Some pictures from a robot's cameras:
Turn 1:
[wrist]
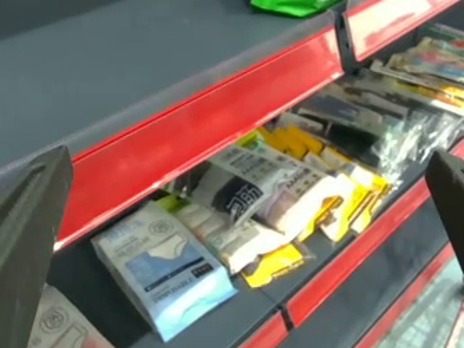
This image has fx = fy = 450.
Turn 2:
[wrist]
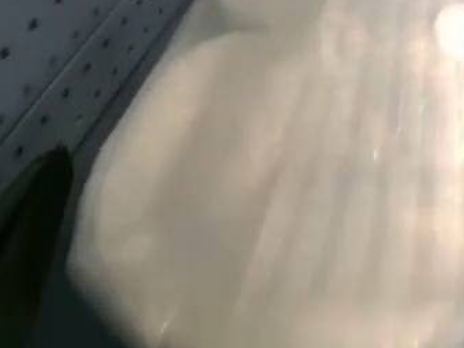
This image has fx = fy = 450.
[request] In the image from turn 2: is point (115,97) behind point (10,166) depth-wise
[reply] yes
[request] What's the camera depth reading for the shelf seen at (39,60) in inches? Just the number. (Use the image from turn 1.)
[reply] 12
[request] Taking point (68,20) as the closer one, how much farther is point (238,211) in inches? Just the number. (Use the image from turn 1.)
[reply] 13
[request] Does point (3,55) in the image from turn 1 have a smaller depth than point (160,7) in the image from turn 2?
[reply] yes
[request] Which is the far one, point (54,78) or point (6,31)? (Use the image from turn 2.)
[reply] point (54,78)
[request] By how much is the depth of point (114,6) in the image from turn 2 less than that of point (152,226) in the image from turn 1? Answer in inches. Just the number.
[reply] 15
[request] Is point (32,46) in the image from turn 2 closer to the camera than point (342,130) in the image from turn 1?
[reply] yes
